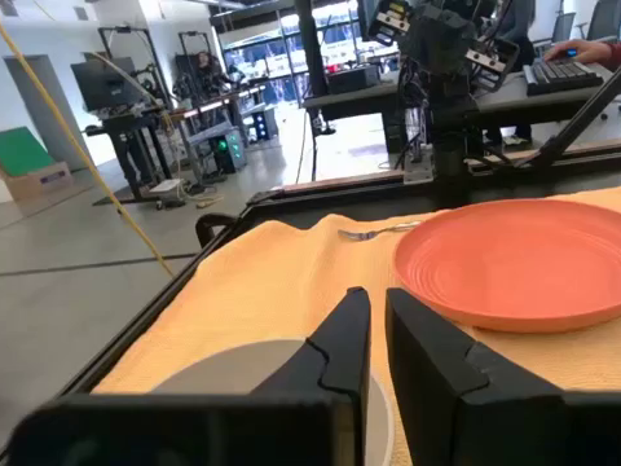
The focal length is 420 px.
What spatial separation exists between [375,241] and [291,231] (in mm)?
141

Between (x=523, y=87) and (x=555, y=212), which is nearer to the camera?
(x=555, y=212)

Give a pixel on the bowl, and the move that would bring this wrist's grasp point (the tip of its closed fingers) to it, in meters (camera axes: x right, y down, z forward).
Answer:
(249,377), offset (-0.062, 0.085, 0.200)

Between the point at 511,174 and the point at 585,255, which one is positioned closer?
the point at 585,255

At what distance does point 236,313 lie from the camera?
46.6 cm

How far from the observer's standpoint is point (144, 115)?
4.289 meters

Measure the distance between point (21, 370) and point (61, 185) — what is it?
4650 millimetres

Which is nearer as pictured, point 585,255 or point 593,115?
point 585,255

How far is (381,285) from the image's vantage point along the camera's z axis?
44.9 cm

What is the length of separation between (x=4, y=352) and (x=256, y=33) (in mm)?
4541

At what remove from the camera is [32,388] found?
2.050m

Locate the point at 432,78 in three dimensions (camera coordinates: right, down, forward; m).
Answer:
(0.189, -0.238, 0.633)

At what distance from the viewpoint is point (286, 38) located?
539.5cm

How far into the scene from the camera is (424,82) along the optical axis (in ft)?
2.114

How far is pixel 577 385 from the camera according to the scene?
10.80 inches

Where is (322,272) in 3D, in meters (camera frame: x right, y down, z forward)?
(0.016, 0.047, 0.495)

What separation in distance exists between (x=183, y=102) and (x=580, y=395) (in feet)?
18.035

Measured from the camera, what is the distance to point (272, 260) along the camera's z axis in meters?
0.572
